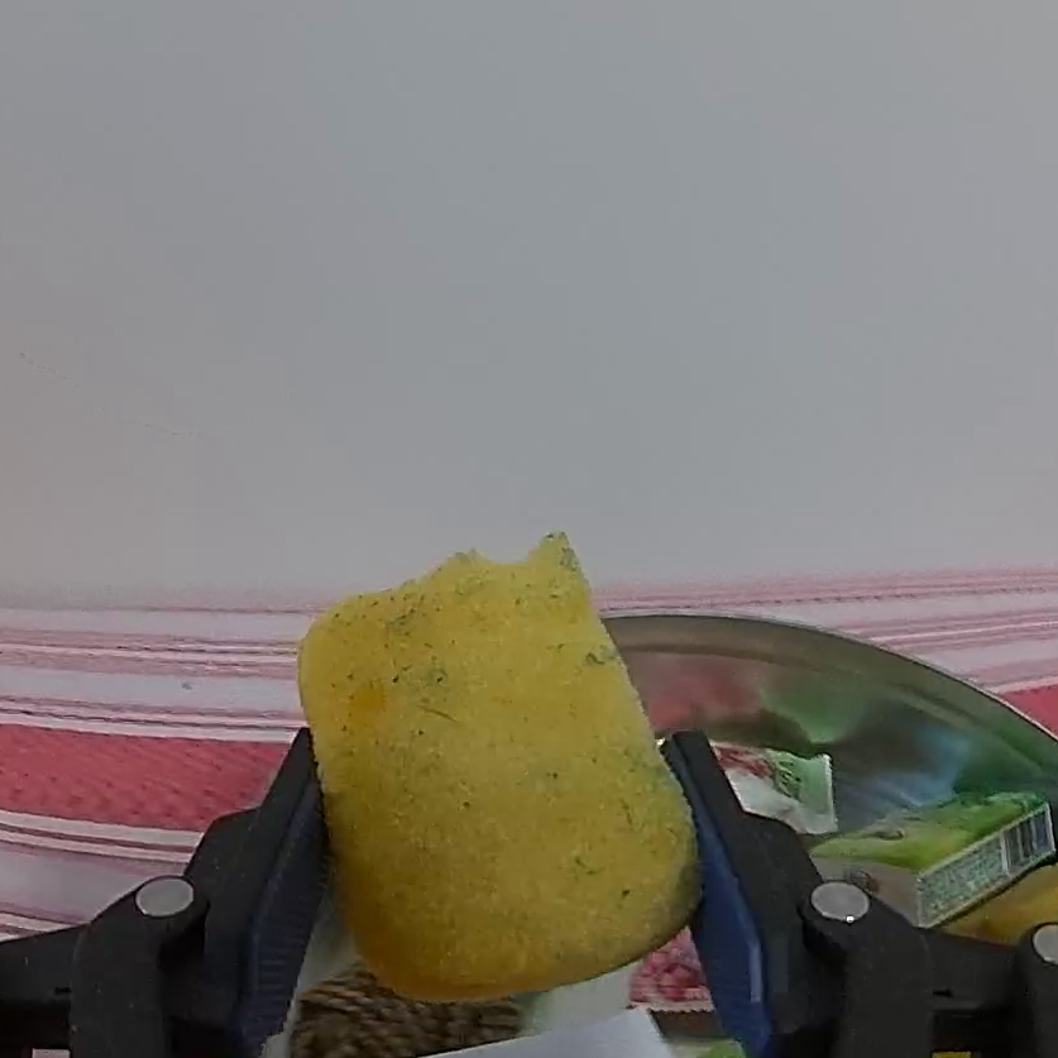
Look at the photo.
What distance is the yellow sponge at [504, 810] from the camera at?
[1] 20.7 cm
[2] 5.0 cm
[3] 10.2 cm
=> [3]
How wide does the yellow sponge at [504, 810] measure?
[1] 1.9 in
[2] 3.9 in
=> [1]
